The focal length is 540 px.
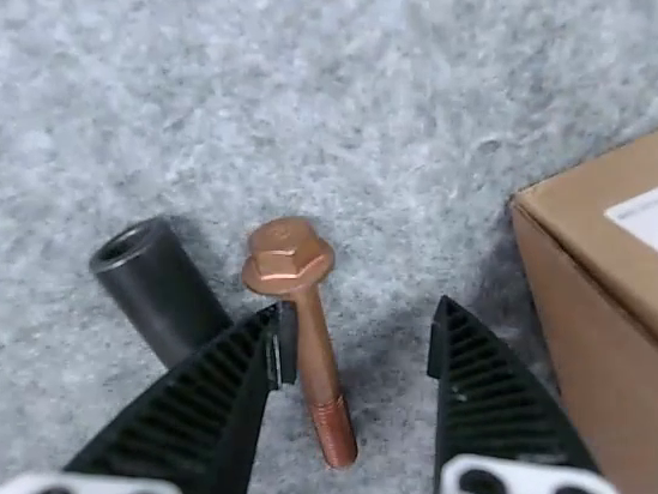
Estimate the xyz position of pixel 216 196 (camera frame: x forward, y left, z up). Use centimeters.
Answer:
(12.3, 2.6, 1.2)

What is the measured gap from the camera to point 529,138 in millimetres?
129

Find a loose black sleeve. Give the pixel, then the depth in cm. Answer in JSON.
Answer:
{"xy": [155, 289], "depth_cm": 11.7}

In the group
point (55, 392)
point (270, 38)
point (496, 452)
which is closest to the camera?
point (496, 452)

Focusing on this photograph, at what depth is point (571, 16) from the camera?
118 millimetres

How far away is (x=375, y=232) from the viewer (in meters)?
0.13

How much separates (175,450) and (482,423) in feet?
0.16

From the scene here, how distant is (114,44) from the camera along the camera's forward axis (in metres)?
0.11

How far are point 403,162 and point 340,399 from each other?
0.07 m

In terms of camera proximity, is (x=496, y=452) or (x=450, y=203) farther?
(x=450, y=203)

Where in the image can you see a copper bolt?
(302, 308)

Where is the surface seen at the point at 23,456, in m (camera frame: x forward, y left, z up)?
(0.147, 0.083, -0.056)

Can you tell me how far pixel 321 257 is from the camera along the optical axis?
123 millimetres

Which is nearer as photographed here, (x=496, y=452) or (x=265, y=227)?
(x=496, y=452)

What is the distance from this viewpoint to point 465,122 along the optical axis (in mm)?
125

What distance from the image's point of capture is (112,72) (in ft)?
0.36

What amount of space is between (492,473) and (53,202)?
0.10 metres

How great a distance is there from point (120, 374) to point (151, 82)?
0.243 feet

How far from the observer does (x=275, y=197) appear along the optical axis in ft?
0.41
